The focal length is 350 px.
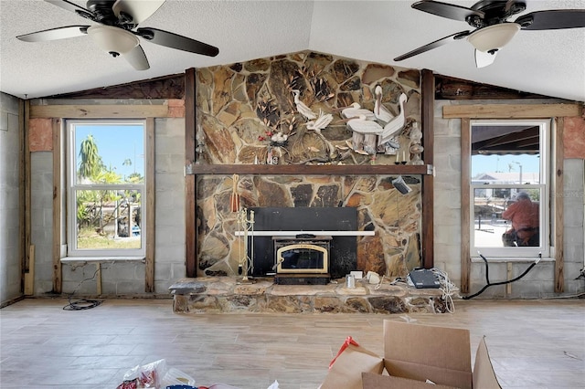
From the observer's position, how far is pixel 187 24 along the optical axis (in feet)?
11.1

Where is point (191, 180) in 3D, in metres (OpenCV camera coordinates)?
(-1.30, -0.18, 4.51)

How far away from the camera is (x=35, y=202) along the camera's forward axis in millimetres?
4574

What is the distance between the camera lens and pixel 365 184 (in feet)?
15.0

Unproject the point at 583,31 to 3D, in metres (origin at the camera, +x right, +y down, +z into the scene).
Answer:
(2.48, -1.39, 2.97)

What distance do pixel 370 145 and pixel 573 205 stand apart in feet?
8.98

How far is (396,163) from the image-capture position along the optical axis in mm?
4543

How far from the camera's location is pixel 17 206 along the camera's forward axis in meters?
4.47

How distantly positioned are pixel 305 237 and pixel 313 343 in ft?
4.68

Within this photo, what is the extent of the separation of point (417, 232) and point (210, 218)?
2715mm

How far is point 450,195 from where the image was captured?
4594 mm

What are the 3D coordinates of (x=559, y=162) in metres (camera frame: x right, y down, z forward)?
(3.45, -0.41, 4.51)

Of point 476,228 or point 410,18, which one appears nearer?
point 410,18

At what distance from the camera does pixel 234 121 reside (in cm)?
461

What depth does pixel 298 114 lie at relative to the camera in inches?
181

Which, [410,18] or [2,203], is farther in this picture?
[2,203]

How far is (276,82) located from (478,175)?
2973mm

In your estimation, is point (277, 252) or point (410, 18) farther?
point (277, 252)

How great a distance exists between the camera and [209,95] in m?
4.62

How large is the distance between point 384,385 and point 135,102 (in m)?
4.61

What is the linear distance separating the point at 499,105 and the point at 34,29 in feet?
16.9
